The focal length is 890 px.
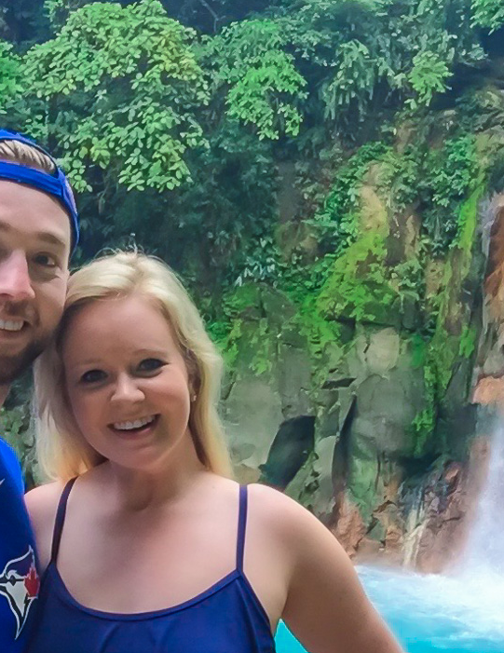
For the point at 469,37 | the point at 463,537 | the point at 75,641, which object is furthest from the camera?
the point at 469,37

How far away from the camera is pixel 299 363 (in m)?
8.43

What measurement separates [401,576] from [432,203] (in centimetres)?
373

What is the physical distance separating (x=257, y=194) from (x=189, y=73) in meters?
1.45

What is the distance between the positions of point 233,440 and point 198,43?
4379 mm

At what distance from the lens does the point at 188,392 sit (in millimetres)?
1235

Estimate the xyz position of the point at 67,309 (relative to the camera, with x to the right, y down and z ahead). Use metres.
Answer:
(-0.26, -0.02, 1.23)

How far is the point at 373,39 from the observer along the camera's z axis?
381 inches

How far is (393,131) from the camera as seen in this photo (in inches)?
379

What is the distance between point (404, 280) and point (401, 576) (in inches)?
110

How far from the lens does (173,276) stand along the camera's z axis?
1294 mm

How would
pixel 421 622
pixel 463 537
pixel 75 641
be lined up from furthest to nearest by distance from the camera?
pixel 463 537, pixel 421 622, pixel 75 641

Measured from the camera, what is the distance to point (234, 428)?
8.09 m

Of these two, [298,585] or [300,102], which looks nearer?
[298,585]

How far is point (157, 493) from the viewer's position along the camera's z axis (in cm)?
124

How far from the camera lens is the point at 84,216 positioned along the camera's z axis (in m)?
9.18

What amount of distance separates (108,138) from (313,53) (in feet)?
8.36

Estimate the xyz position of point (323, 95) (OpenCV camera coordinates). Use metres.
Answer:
(0.76, -2.45, 9.51)

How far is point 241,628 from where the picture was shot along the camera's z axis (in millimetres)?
1115

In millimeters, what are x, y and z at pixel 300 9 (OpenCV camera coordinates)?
(529, -3450, 9794)

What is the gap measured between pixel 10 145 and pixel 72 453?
451 millimetres

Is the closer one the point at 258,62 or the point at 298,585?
the point at 298,585

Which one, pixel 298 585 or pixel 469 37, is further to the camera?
pixel 469 37
